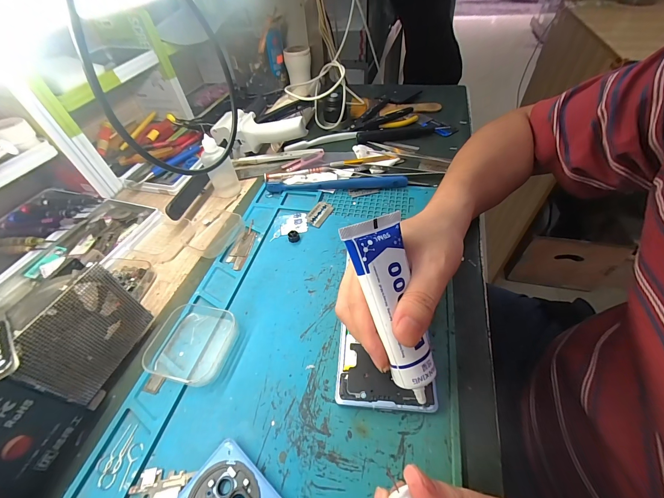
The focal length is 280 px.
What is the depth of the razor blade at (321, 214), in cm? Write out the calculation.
Opposite edges: (328, 203), (310, 225)
Physical size across the view ≈ 3.5 cm
Apparent size = √((328 - 310)² + (225 - 203)²) = 28 px
Distance = focal length · physical size / apparent size = 280 · 3.5 / 28 = 35.0 cm
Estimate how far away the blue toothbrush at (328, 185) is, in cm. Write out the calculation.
Opposite edges: (266, 186), (408, 182)
Physical size across the view ≈ 18.8 cm
Apparent size = √((408 - 266)² + (186 - 182)²) = 142 px
Distance = focal length · physical size / apparent size = 280 · 18.8 / 142 = 37.1 cm
